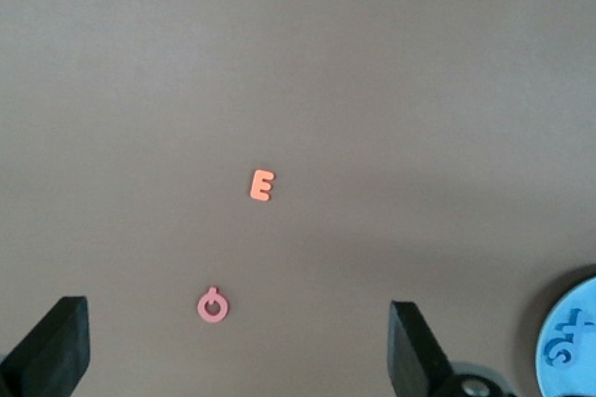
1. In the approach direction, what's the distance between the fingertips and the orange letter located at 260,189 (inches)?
15.4 inches
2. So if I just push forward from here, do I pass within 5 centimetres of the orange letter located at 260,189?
Yes
